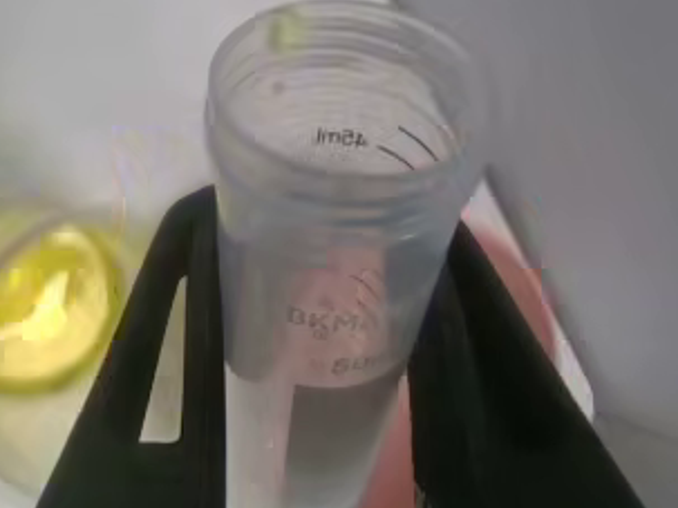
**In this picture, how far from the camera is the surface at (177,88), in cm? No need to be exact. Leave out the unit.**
29

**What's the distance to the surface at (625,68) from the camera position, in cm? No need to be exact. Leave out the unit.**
29

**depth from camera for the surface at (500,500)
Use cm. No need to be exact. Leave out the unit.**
8

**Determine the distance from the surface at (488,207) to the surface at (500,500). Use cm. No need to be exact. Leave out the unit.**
32

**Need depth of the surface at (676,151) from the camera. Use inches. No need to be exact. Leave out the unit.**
12

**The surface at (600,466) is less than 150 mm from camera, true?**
Yes.

